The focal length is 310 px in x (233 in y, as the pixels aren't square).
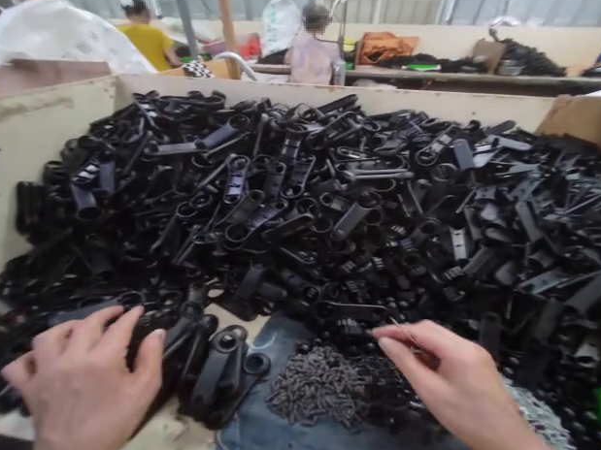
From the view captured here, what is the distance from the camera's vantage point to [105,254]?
473 millimetres

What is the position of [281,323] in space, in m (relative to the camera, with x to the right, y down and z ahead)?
(-0.025, 0.176, 0.416)

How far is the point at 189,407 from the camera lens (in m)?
0.295

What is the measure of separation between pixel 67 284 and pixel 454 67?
2872 millimetres

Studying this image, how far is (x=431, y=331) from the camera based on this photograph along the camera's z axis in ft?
0.915

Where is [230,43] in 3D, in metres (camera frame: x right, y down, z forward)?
(-0.208, -0.719, 0.921)

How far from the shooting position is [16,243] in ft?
1.550

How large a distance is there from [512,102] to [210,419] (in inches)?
27.25

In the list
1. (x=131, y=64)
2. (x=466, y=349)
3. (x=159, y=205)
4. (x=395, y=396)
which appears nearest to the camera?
(x=466, y=349)

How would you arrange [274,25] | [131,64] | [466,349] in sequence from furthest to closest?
1. [274,25]
2. [131,64]
3. [466,349]

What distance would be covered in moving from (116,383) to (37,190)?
0.386 meters

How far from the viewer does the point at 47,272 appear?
44.0 centimetres

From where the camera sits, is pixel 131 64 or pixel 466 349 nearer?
pixel 466 349

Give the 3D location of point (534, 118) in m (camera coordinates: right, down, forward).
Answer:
(0.385, -0.232, 0.490)

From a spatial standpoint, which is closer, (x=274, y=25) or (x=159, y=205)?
(x=159, y=205)

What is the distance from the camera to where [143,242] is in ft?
1.611

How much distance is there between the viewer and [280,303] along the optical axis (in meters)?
0.426

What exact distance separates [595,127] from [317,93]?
0.459 meters

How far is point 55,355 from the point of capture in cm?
25.8

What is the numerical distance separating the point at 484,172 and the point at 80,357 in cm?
53.8

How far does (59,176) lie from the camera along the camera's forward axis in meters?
0.467

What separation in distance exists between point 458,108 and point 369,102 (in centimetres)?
14.9
